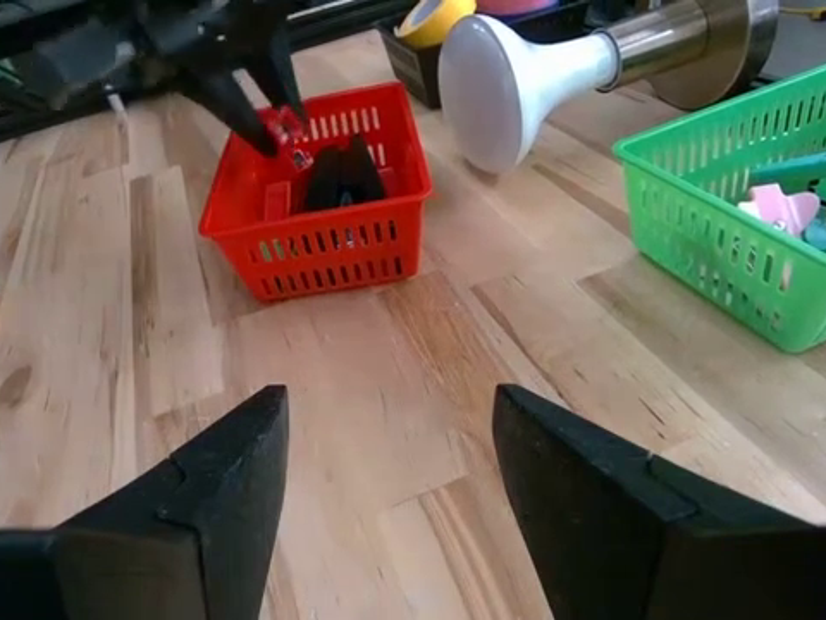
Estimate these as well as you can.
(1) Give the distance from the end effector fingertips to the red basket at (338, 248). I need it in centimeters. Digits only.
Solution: 18.4
